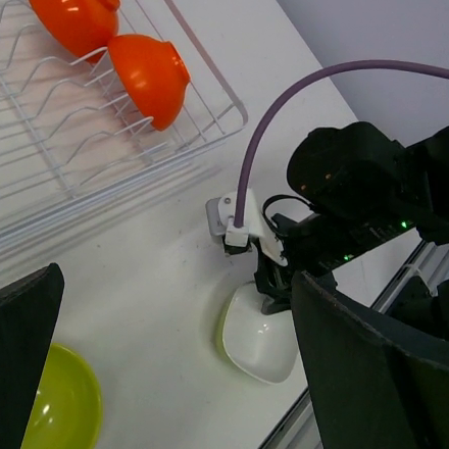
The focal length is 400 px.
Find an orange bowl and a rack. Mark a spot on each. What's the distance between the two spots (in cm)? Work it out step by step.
Orange bowl: pixel (150, 69), depth ≈ 40.5 cm
Rack: pixel (26, 137), depth ≈ 43.2 cm
Difference across the image ≈ 15.1 cm
Depth difference = 43.2 - 40.5 = 2.7 cm
Straight-line distance = sqrt(difference across the image^2 + depth difference^2) = sqrt(15.1^2 + 2.7^2) = 15.3 cm
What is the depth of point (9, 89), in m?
0.441
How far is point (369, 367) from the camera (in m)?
0.083
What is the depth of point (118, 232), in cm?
44.7
